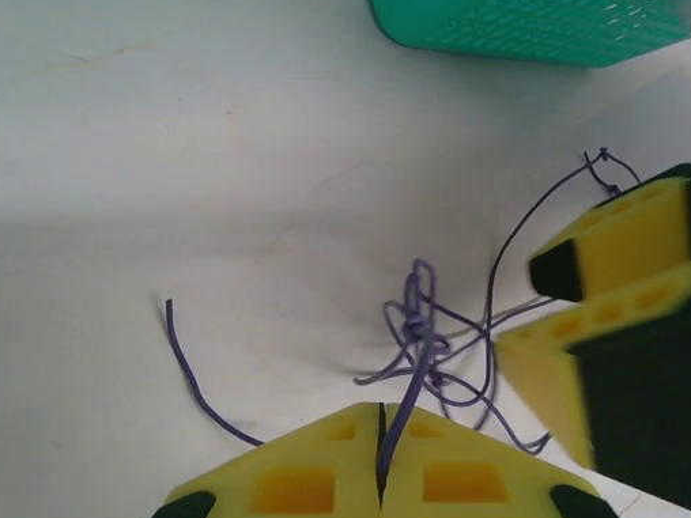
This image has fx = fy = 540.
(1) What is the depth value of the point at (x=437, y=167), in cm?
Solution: 25.0
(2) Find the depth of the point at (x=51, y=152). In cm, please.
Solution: 17.0
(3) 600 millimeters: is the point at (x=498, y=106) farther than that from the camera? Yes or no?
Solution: no
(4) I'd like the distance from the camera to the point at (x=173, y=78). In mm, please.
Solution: 197
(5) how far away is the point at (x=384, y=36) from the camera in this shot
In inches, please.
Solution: 10.1
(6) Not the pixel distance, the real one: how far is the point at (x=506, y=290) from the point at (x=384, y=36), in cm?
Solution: 13.7
